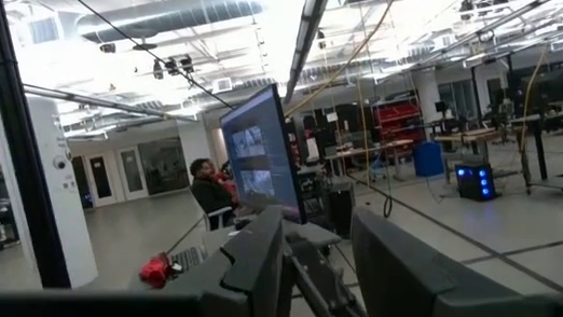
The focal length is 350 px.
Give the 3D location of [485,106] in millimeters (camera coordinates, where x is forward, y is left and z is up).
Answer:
(5559, -3272, 837)

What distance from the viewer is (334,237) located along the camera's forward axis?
128.1 centimetres

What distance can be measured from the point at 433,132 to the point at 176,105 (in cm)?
422.4

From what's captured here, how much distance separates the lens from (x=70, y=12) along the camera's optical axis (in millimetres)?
3521

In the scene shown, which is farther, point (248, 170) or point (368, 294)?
point (248, 170)

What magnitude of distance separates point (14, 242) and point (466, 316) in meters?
7.027

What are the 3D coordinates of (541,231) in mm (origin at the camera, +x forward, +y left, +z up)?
(3427, -2587, -723)

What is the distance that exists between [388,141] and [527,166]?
1.990m

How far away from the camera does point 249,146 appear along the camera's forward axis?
134.6 cm

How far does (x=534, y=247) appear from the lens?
313.0 centimetres

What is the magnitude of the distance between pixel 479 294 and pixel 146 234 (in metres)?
5.477

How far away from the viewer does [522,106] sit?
14.972 ft

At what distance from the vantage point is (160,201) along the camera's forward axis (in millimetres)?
5854

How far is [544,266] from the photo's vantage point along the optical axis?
2781 millimetres

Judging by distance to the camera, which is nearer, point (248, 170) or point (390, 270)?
point (390, 270)

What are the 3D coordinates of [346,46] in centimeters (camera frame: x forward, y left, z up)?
(540.5, -100.7, 172.3)

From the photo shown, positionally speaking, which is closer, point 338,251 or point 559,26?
point 338,251

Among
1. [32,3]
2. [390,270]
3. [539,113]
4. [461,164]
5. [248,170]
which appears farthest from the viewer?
[461,164]

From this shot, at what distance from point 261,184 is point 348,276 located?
2.421 metres

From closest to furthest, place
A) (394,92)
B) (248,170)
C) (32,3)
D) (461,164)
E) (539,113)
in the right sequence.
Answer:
1. (248,170)
2. (32,3)
3. (539,113)
4. (461,164)
5. (394,92)

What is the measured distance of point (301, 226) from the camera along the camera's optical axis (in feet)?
4.914

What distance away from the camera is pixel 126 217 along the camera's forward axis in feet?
17.984

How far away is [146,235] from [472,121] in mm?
5328
